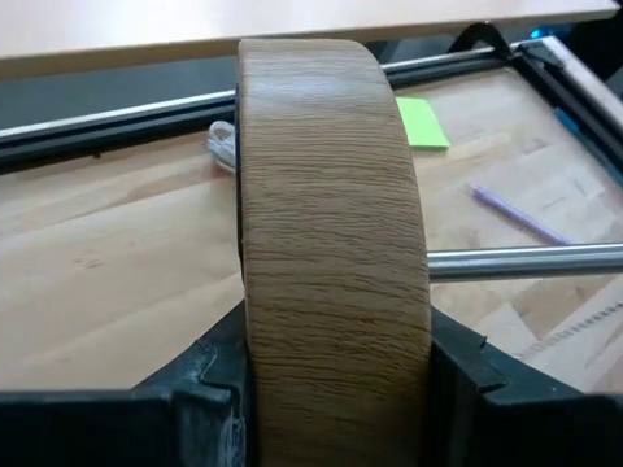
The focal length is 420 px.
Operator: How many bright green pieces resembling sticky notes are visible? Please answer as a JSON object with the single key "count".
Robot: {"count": 1}
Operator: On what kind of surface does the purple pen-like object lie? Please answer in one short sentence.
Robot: It lies on a light-coloured wooden surface.
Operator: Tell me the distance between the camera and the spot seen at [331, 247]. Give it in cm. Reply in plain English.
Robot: Its depth is about 8 cm.
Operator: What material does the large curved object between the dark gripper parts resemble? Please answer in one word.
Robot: Wood
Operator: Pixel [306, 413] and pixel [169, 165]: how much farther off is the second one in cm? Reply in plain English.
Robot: Around 29 cm deeper.
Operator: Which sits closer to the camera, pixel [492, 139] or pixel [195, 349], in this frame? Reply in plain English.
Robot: Pixel [195, 349].
